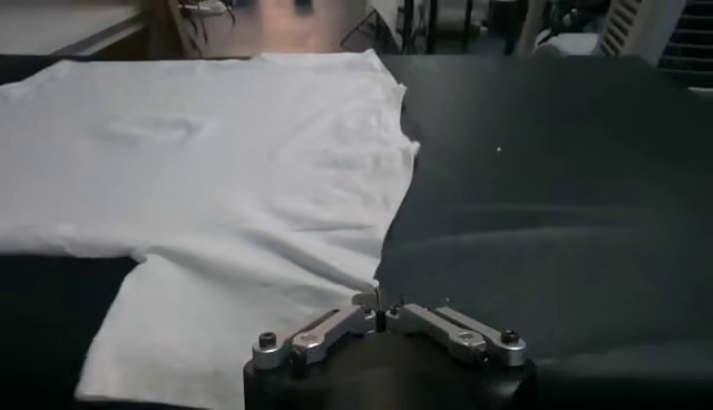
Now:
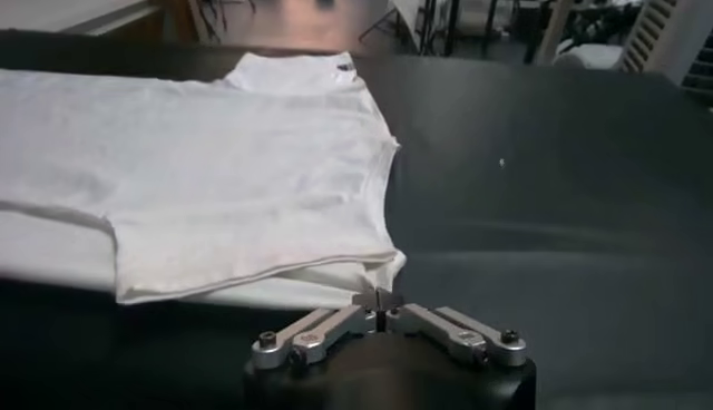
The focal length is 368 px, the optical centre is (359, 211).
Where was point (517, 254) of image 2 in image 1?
[523, 231]
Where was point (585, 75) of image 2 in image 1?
[569, 61]
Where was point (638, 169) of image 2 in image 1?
[626, 146]
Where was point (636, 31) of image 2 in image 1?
[611, 18]
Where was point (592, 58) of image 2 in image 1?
[569, 47]
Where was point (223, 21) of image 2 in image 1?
[204, 34]
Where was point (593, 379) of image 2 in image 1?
[603, 336]
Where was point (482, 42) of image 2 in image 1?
[462, 39]
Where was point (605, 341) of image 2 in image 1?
[611, 302]
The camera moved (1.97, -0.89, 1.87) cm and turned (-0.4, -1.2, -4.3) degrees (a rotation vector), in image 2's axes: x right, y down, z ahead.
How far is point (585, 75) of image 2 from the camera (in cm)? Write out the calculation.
Same point in image 1: (569, 61)
Lens distortion: small
Without the rotation = (569, 61) rotated by (0.4, 1.2, 4.3) degrees = (591, 73)
Disparity in x = 591 - 585 = 6 px, too small to triangulate
Depth ≈ 58.2 cm
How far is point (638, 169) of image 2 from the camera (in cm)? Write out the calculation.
Same point in image 1: (626, 146)
Lens distortion: small
Without the rotation = (626, 146) rotated by (0.4, 1.2, 4.3) degrees = (643, 163)
Disparity in y = 163 - 169 = -6 px, too small to triangulate
Depth ≈ 39.1 cm
